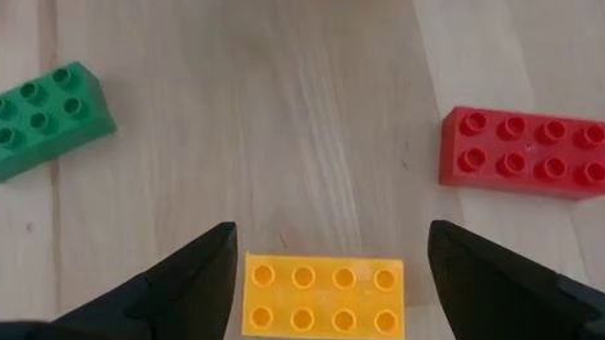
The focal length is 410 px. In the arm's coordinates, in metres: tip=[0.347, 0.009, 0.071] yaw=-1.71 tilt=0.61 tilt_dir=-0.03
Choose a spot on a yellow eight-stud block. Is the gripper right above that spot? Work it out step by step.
Yellow eight-stud block: pixel (323, 297)
Where the gripper would land: (326, 252)
Offset right in the picture ~ -0.002 m
Offset up in the picture ~ -0.017 m
Picture right, in the arm's axes = (cos(yaw), sin(yaw)) = (cos(-1.71), sin(-1.71)) = (-0.139, -0.990)
Picture up, in the arm's axes = (-sin(yaw), cos(yaw)) = (0.990, -0.139)
Move = offset right * picture right + offset up * picture up = -0.002 * (-0.139, -0.990) + (-0.017) * (0.990, -0.139) = (-0.017, 0.004) m
Target = tip + move = (0.347, 0.009) + (-0.017, 0.004) = (0.330, 0.013) m
Distance to move = sqrt((-0.017)**2 + 0.004**2) = 0.017 m
Lined up (within 0.02 m)? 0.017 < 0.02, so yes
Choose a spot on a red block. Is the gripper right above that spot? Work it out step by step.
Red block: pixel (525, 154)
Where the gripper would land: (326, 252)
Offset right in the picture ~ 0.084 m
Offset up in the picture ~ 0.040 m
Picture right, in the arm's axes = (cos(yaw), sin(yaw)) = (cos(-1.71), sin(-1.71)) = (-0.139, -0.990)
Picture up, in the arm's axes = (-sin(yaw), cos(yaw)) = (0.990, -0.139)
Move = offset right * picture right + offset up * picture up = 0.084 * (-0.139, -0.990) + 0.040 * (0.990, -0.139) = (0.028, -0.089) m
Target = tip + move = (0.347, 0.009) + (0.028, -0.089) = (0.375, -0.080) m
Distance to move = sqrt(0.028**2 + (-0.089)**2) = 0.093 m
Lined up (within 0.02 m)? 0.093 >= 0.02, so no
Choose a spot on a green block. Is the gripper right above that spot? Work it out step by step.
Green block: pixel (32, 123)
Where the gripper would land: (326, 252)
Offset right in the picture ~ -0.130 m
Offset up in the picture ~ 0.055 m
Picture right, in the arm's axes = (cos(yaw), sin(yaw)) = (cos(-1.71), sin(-1.71)) = (-0.139, -0.990)
Picture up, in the arm's axes = (-sin(yaw), cos(yaw)) = (0.990, -0.139)
Move = offset right * picture right + offset up * picture up = -0.130 * (-0.139, -0.990) + 0.055 * (0.990, -0.139) = (0.073, 0.121) m
Target = tip + move = (0.347, 0.009) + (0.073, 0.121) = (0.420, 0.130) m
Distance to move = sqrt(0.073**2 + 0.121**2) = 0.141 m
Lined up (within 0.02 m)? 0.141 >= 0.02, so no
